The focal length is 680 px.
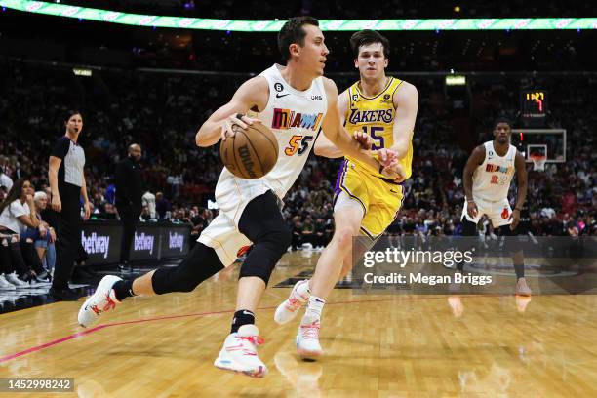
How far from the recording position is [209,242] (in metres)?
3.77

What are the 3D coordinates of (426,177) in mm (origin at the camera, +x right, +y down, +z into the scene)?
(5140, -880, 27188)

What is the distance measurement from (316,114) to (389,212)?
1.46 m

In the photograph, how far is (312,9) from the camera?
111 feet

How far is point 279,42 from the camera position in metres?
3.83

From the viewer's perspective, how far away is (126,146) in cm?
2848

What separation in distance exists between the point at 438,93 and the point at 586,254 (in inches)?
763

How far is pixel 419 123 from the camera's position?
109 ft

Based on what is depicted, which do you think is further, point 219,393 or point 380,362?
point 380,362

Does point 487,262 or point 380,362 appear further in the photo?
point 487,262

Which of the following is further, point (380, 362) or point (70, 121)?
point (70, 121)

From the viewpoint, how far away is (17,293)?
7.33 metres

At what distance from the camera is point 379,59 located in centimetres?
502

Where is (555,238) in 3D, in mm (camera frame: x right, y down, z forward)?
(6878, 1057, 18156)

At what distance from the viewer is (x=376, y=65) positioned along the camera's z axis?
5004 mm

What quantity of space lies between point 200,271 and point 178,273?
0.15 metres

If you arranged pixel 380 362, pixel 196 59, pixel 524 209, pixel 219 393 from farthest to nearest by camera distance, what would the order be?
pixel 196 59
pixel 524 209
pixel 380 362
pixel 219 393

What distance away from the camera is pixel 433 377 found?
11.5ft

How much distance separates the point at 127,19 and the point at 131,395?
30261 millimetres

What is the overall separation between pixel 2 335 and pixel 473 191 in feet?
19.5

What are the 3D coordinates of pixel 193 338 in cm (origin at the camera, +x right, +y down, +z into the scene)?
(-73, 97, 475)

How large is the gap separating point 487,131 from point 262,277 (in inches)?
1182

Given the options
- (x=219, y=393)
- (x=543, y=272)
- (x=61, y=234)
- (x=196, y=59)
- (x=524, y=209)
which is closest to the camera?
(x=219, y=393)
